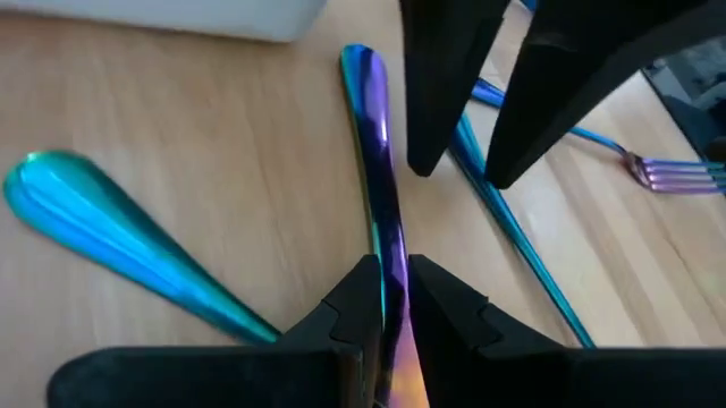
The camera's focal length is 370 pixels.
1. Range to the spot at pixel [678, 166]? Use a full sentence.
In camera coordinates, the spot at pixel [678, 166] has a depth of 23.2 cm.
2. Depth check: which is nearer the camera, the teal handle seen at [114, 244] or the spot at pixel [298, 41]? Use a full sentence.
Looking at the teal handle seen at [114, 244] and the spot at pixel [298, 41], what sits nearer the lens is the teal handle seen at [114, 244].
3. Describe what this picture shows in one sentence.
A black gripper is positioned around an iridescent utensil handle on a light wooden surface, with more shiny blue, teal and purple cutlery nearby, including a fork.
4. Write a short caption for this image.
Gripper reaching for iridescent cutlery
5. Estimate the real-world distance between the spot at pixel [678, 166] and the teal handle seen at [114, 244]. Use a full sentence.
The distance of the spot at pixel [678, 166] from the teal handle seen at [114, 244] is about 30.0 cm.
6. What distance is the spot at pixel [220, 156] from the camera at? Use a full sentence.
Measured from the camera, the spot at pixel [220, 156] is 10.6 cm away.
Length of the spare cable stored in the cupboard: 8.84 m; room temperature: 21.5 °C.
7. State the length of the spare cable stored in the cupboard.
8.84 m
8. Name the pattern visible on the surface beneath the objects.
Wood grain
